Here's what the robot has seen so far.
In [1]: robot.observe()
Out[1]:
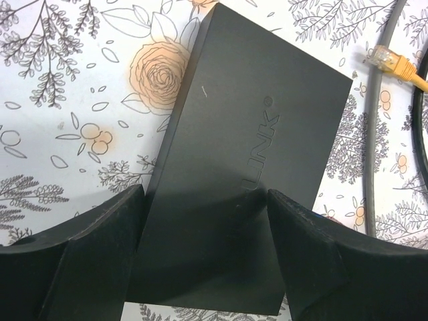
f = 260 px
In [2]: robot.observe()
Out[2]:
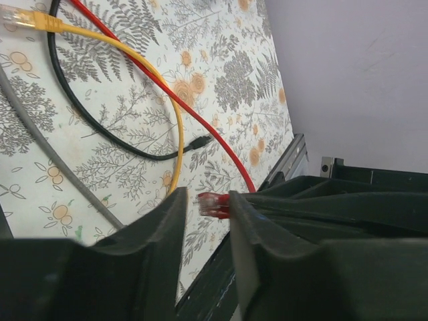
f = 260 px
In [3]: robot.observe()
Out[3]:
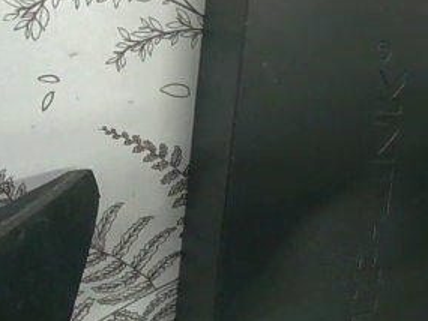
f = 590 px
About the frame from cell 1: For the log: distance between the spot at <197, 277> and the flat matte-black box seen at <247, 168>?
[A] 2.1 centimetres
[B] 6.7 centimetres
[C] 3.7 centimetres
[B]
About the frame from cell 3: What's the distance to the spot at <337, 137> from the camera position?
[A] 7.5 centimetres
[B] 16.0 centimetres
[B]
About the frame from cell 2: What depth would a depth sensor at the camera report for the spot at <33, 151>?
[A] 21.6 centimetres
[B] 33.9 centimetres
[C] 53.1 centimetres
[A]
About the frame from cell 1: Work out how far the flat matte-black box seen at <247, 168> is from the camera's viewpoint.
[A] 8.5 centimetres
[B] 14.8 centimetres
[B]
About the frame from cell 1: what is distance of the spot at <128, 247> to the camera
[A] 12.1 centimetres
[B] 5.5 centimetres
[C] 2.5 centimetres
[A]
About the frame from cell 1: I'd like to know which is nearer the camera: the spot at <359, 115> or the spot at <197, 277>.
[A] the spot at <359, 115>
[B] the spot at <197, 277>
[B]
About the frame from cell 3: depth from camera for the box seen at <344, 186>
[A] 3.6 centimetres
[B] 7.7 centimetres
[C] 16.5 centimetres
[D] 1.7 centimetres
[C]
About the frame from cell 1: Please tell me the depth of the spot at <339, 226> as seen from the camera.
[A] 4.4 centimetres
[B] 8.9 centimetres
[B]
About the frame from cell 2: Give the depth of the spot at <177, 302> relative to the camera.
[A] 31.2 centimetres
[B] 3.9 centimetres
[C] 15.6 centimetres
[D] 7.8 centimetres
[D]
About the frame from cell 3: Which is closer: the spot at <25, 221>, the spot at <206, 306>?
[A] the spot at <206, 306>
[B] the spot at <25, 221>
[B]
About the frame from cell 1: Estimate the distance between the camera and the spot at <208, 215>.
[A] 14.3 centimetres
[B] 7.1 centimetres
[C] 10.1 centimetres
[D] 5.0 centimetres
[A]
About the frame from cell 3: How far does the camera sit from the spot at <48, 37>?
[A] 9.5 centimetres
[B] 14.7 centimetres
[B]
